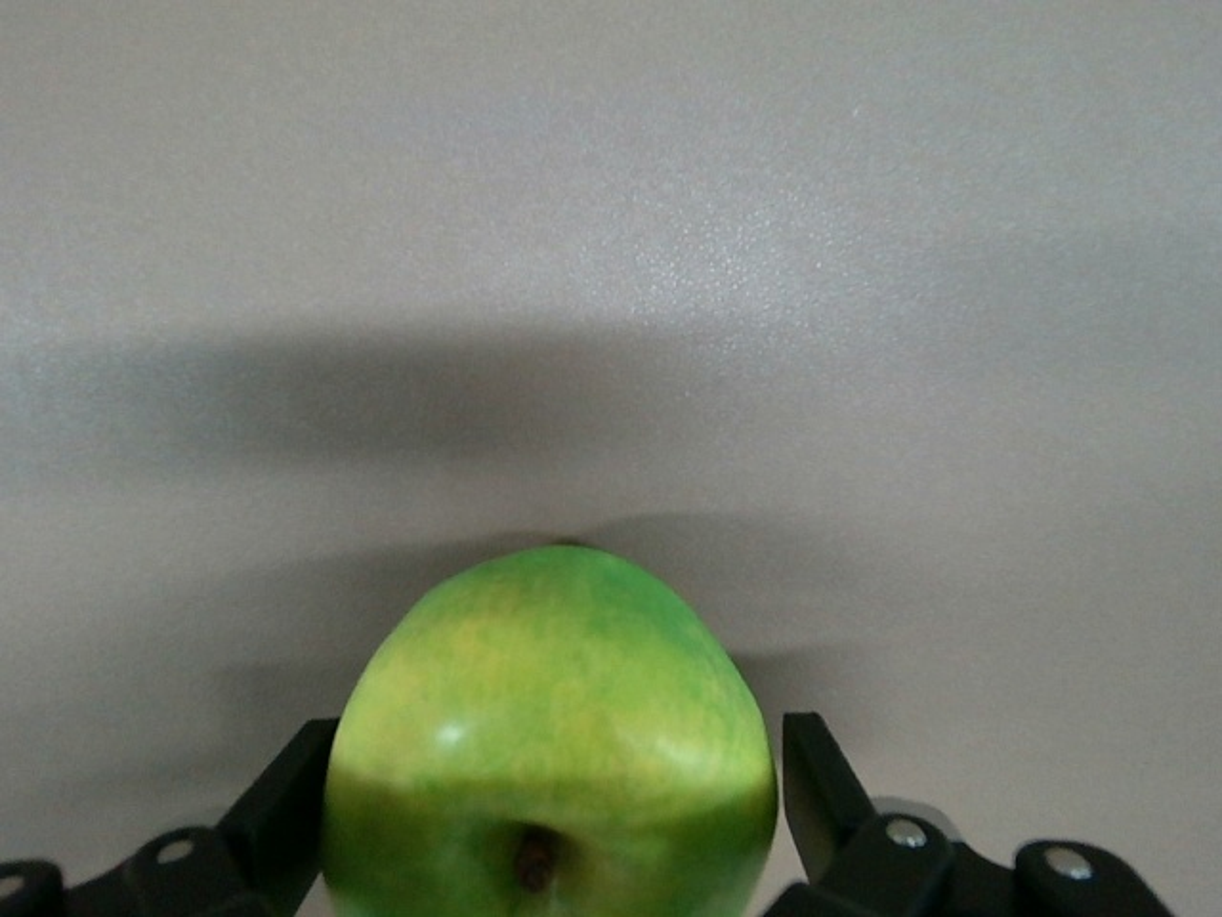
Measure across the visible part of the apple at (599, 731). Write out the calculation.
True size ≈ 7.2 cm
Opposite edges: (338, 731), (764, 731)
Apparent size = 764 − 338 = 426 px
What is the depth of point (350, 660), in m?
0.17
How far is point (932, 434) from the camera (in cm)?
17.2
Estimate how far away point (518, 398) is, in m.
0.17
